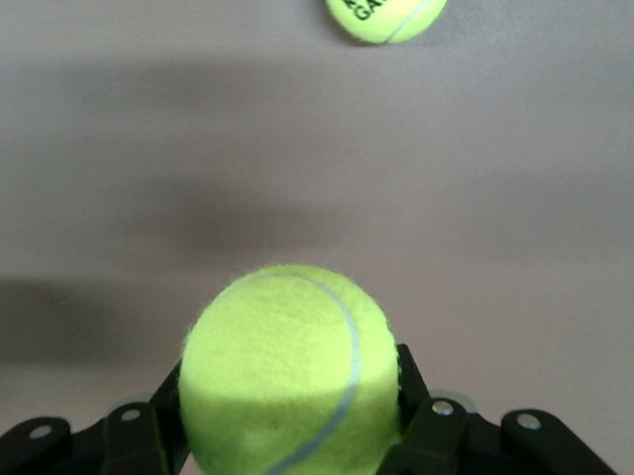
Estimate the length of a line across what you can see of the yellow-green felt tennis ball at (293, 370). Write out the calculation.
True size ~ 6.0 cm
Edge pixels: (181, 370), (397, 370)
Size in the image = 397 - 181 = 216 px
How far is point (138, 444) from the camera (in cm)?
9.5
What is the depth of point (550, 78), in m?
0.289
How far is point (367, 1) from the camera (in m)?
0.222
